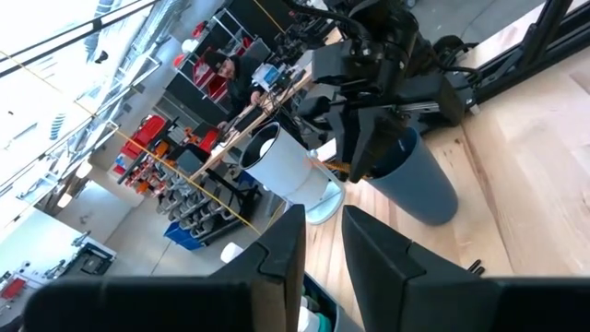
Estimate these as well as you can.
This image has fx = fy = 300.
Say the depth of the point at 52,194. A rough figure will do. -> The depth is 4.68 metres.
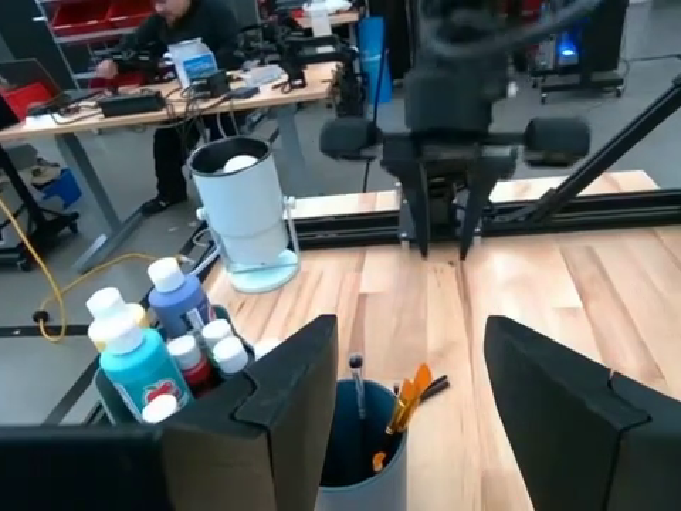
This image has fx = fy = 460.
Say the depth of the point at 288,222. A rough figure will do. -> The depth is 0.67 metres.
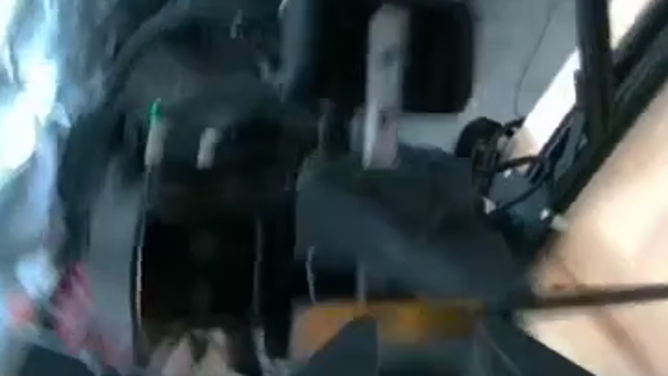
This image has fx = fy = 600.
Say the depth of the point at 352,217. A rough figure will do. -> The depth is 0.18 metres.
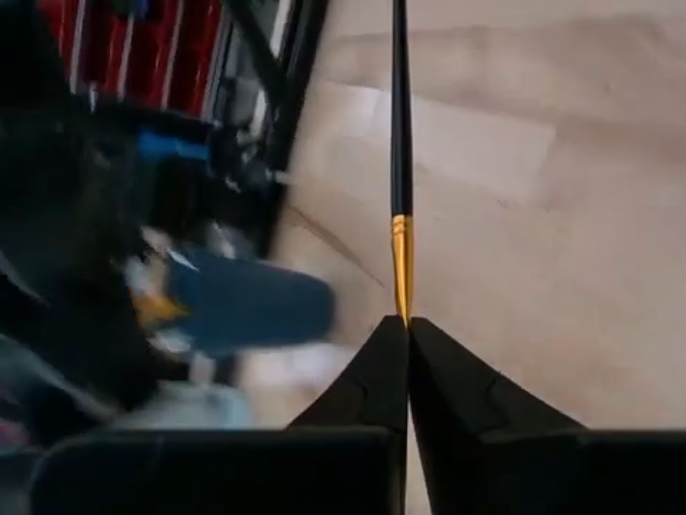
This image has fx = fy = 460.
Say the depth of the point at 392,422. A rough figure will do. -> The depth is 0.06 metres.
